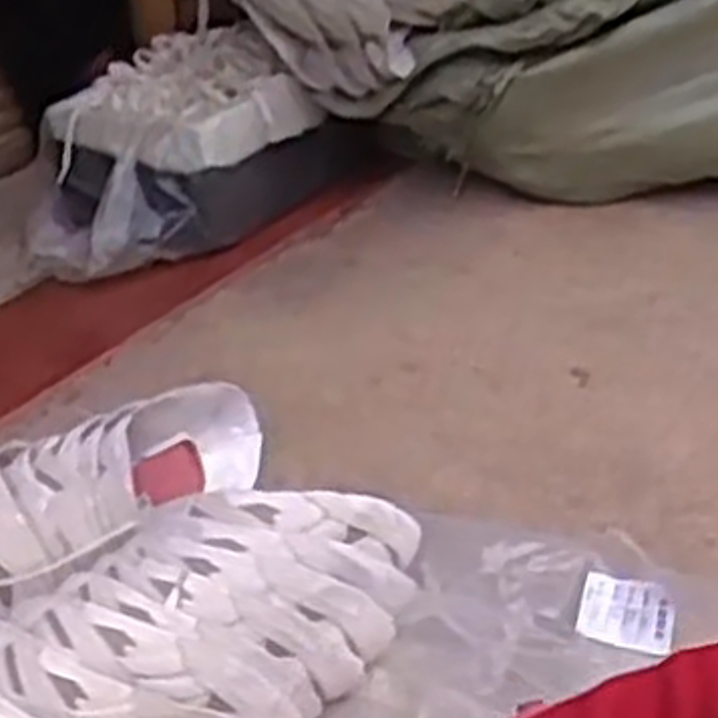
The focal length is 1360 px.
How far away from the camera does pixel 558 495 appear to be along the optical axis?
4.268 ft

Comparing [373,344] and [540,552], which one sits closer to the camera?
[540,552]

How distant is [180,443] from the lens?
3.974ft

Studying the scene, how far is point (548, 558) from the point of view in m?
1.133

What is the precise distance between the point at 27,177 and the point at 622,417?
0.829m

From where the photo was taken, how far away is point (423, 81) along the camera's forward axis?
1.668 m

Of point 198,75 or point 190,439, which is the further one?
point 198,75

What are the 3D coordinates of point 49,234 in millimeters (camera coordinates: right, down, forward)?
(-373, -149, 1679)

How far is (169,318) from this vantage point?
1.573m

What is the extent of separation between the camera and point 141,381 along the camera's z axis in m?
1.454

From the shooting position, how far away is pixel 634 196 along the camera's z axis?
1753 mm

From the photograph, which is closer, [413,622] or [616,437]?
[413,622]

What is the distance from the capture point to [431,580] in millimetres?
1123

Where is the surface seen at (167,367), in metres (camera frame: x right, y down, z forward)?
(-0.204, 0.009, 1.470)

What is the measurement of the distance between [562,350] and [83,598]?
0.699m

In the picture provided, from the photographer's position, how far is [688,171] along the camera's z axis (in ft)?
5.742

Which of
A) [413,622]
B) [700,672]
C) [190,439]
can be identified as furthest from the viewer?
[190,439]

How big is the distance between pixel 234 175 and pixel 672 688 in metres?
1.307

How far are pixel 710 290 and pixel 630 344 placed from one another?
14.5 centimetres

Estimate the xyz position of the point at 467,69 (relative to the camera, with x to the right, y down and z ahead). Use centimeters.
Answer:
(12.9, -34.3, 163.9)

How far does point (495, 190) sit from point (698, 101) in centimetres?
27.8

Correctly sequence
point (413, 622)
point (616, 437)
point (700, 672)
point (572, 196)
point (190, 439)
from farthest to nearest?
point (572, 196), point (616, 437), point (190, 439), point (413, 622), point (700, 672)

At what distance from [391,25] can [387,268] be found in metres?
0.291
